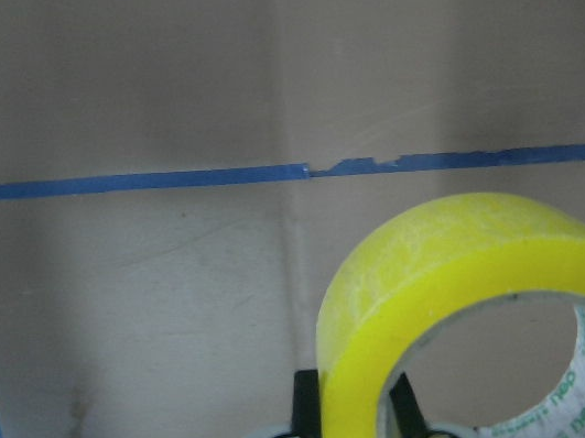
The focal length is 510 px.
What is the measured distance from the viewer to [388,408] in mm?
136

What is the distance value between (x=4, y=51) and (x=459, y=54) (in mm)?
272

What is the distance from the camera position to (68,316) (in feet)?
1.18

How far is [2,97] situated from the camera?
12.72 inches

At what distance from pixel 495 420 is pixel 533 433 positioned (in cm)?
17.8

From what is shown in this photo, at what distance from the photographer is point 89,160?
1.074ft

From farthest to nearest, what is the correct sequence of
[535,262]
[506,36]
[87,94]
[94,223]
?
[94,223]
[87,94]
[506,36]
[535,262]

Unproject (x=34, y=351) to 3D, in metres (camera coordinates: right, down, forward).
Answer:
(-0.182, 0.094, 0.369)

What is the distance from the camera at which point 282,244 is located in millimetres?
328

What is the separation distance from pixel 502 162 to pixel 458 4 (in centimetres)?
9.4

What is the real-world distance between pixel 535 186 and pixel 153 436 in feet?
1.03

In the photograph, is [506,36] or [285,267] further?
[285,267]

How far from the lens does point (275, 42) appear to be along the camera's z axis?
0.972 feet

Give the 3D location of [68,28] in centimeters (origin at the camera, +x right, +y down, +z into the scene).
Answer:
(-13.3, -11.4, 30.7)

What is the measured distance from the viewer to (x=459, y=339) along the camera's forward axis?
332mm

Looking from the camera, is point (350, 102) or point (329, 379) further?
point (350, 102)

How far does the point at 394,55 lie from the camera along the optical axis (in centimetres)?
29.1

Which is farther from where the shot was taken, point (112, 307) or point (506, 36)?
point (112, 307)

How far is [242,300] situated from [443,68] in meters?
0.19

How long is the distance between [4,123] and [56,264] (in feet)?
0.32

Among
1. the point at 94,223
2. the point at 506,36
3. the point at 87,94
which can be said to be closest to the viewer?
the point at 506,36

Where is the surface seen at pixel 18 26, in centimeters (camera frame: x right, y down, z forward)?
(-16.4, -11.5, 31.1)

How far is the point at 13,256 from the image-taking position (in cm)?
35.1
